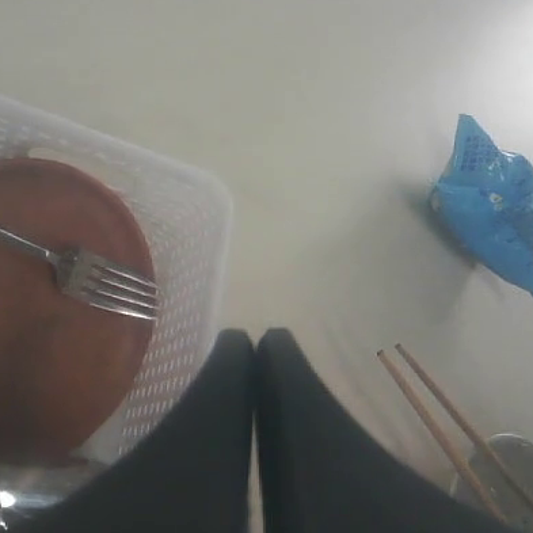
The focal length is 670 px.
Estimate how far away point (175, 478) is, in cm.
6.9
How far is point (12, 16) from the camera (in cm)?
42.0
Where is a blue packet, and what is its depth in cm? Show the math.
Location: (490, 198)
Opposite edges: (466, 247), (530, 164)
Size in pixels = sqrt((530 - 466)**2 + (247 - 164)**2) = 105 px
Physical size ~ 8.5 cm
Depth = focal length * physical size / size in pixels = 670 * 8.5 / 105 = 54.2 cm
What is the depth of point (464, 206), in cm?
49.7
